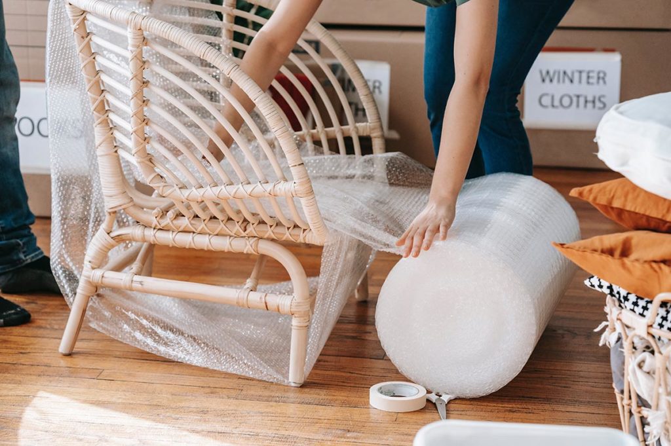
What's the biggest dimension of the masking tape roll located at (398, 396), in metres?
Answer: 0.12
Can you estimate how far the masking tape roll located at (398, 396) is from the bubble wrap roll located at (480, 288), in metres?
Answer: 0.32
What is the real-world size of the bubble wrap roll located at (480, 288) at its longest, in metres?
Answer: 0.53
